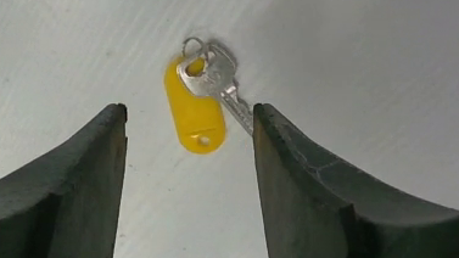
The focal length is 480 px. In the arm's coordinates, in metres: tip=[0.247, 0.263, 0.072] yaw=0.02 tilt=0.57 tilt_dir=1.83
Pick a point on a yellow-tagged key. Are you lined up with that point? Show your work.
Yellow-tagged key: at (199, 101)
Where the gripper would land: (213, 48)
Gap right in the picture ≈ -0.007 m
Gap up in the picture ≈ -0.026 m
Picture right, in the arm's axes = (cos(yaw), sin(yaw)) = (cos(0.02), sin(0.02)) = (1.000, 0.020)
Picture up, in the arm's axes = (-sin(yaw), cos(yaw)) = (-0.020, 1.000)
Move = gap right × picture right + gap up × picture up = -0.007 × (1.000, 0.020) + (-0.026) × (-0.020, 1.000) = (-0.006, -0.026) m
Goal = tip + move = (0.247, 0.263) + (-0.006, -0.026) = (0.241, 0.237) m
Length of the move = √((-0.006)² + (-0.026)²) = 0.027 m
Lined up (within 0.02 m)? 0.027 ≥ 0.02, so no
